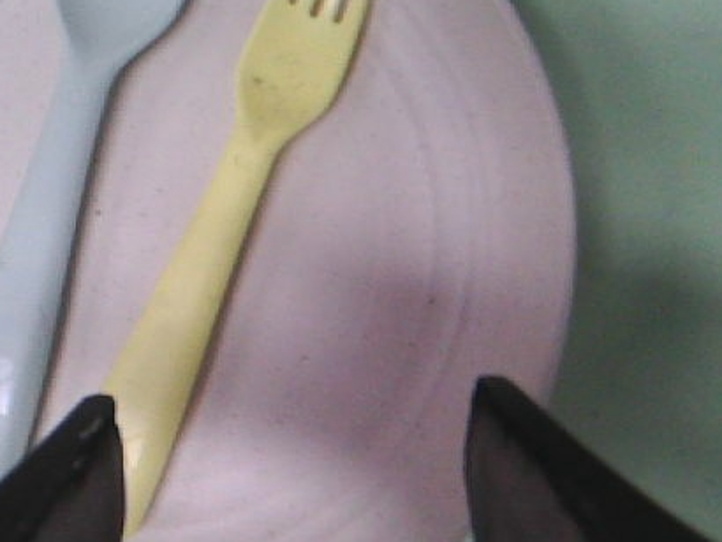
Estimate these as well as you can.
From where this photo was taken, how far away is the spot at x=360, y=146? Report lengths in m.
0.214 m

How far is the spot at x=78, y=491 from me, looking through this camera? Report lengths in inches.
3.5 in

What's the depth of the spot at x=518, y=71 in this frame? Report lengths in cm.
19.6 cm

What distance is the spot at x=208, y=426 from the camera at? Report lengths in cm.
20.8 cm

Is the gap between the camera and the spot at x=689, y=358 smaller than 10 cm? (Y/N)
N

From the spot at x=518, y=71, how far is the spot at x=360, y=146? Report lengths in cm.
4.2 cm

